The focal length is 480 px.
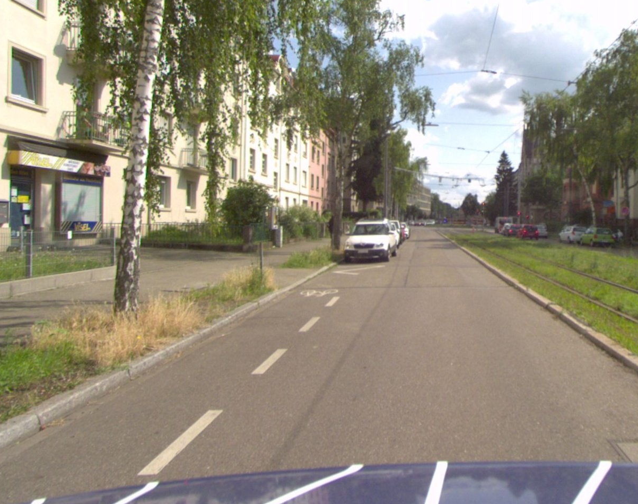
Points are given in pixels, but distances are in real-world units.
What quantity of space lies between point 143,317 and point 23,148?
13.5 metres

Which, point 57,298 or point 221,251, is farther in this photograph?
point 221,251

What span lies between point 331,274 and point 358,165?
56.1 m

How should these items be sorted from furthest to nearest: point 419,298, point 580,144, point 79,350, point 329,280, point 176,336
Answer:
point 580,144, point 329,280, point 419,298, point 176,336, point 79,350

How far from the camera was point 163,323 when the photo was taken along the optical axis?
702cm

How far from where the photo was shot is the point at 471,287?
10.8 meters

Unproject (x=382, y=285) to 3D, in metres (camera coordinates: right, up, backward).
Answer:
(1.74, -0.85, -12.42)

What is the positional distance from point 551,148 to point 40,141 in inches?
1326

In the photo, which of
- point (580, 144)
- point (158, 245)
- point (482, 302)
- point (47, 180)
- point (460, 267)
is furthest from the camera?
point (580, 144)

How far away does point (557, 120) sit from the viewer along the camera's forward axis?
3529cm

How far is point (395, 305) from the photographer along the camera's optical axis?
944cm

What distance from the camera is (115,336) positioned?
6245mm

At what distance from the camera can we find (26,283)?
10.4 m

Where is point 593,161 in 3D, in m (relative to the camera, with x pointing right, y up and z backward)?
(23.51, 7.64, -36.55)

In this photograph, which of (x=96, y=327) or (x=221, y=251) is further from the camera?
(x=221, y=251)

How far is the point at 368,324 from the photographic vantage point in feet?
26.2

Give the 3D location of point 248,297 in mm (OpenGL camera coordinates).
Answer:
(-1226, -901, -10621)

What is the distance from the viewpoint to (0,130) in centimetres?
1746

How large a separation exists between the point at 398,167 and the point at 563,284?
45.9 m

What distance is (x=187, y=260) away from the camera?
18084 mm

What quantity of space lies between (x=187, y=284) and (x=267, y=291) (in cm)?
258

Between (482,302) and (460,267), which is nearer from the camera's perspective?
(482,302)

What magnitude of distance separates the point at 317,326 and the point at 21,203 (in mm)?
14528
